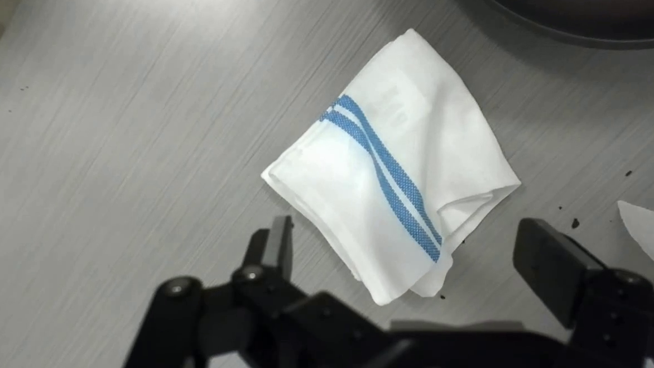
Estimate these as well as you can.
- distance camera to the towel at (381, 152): 31.4cm
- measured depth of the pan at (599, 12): 29.1cm
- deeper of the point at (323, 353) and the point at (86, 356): The point at (86, 356)
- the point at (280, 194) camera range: 34.8cm
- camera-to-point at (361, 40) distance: 31.6cm
